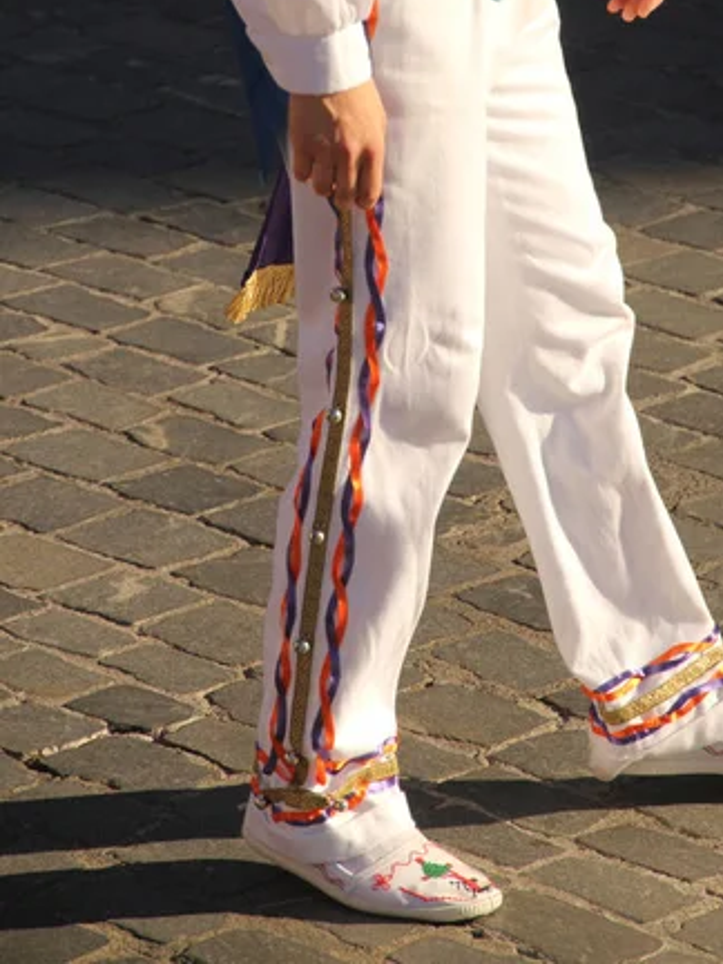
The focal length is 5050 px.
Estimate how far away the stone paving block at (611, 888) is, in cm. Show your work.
Edge pixels: (547, 864), (681, 910)
Real size ≈ 17.6 cm
Size in pixels = √((681 - 547)² + (910 - 864)²) = 142 px
Depth = focal length · real size / size in pixels = 5050 · 17.6 / 142 = 625.9 cm
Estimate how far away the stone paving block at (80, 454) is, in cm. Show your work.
Edge pixels: (0, 448), (161, 460)
Real size ≈ 27.5 cm
Size in pixels = √((161 - 0)² + (460 - 448)²) = 161 px
Depth = focal length · real size / size in pixels = 5050 · 27.5 / 161 = 862.6 cm
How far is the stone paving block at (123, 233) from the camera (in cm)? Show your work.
Edge pixels: (66, 225), (181, 247)
Real size ≈ 24.0 cm
Size in pixels = √((181 - 66)² + (247 - 225)²) = 117 px
Depth = focal length · real size / size in pixels = 5050 · 24.0 / 117 = 1035.9 cm
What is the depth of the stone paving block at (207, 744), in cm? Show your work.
Edge pixels: (167, 735), (253, 757)
Real size ≈ 12.1 cm
Size in pixels = √((253 - 167)² + (757 - 735)²) = 89 px
Depth = focal length · real size / size in pixels = 5050 · 12.1 / 89 = 686.6 cm
